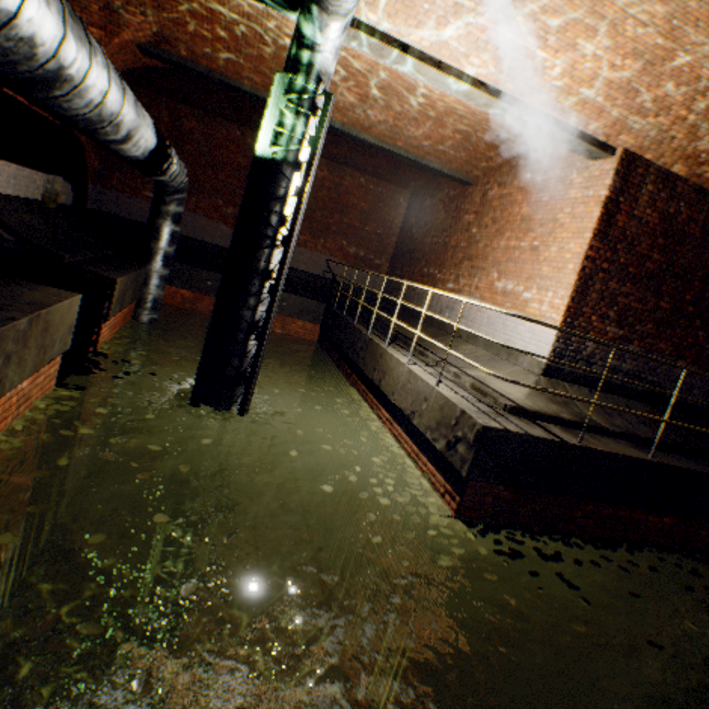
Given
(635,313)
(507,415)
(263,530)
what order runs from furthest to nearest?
(263,530) → (635,313) → (507,415)

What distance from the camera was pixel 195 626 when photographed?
8.23m

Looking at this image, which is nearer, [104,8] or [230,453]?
[230,453]

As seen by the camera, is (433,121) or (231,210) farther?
(231,210)

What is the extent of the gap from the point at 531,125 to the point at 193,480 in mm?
7552

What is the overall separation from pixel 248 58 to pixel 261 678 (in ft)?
36.2

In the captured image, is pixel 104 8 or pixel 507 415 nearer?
pixel 507 415

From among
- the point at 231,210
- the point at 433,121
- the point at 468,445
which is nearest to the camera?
the point at 468,445

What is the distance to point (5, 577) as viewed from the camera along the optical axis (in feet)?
20.6

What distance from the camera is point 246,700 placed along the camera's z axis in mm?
7064

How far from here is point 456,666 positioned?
6340mm

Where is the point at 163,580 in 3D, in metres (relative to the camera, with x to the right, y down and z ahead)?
(-2.80, 3.33, 7.44)

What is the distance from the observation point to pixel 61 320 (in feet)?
17.8

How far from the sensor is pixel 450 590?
6.02m

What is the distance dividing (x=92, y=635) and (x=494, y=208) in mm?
10929

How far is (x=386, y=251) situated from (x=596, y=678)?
1355 centimetres

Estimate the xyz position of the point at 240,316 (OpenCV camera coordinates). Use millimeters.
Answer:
(-1523, -534, 6643)

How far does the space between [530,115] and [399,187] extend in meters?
9.98

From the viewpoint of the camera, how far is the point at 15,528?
6163mm

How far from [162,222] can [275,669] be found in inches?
338

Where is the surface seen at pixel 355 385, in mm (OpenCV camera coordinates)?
(48, 655, 10562)

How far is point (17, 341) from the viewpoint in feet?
14.3

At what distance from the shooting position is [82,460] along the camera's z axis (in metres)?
9.39
